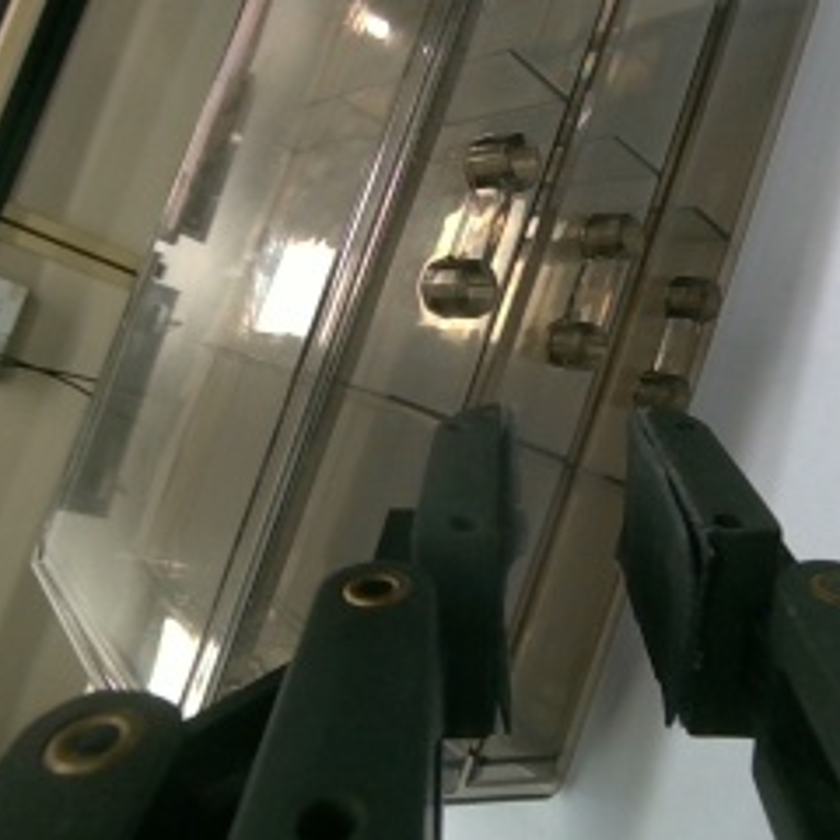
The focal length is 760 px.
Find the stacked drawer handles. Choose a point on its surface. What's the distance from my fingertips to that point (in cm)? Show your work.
Where the fingertips would meet: at (558, 470), depth ≈ 11.4 cm
Stacked drawer handles: at (460, 285), depth ≈ 14.4 cm
Ahead = object depth − fingertip depth = 14.4 − 11.4 = 3.0 cm
Right of the fingertips ≈ -1.6 cm
Down from the fingertips ≈ -3.3 cm
Total distance = √(ahead² + right² + down²) = √(3.0² + (-1.6)² + (-3.3)²) = 4.7 cm
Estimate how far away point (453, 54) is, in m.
0.14
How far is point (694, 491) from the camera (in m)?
0.08
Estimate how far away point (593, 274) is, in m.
0.17
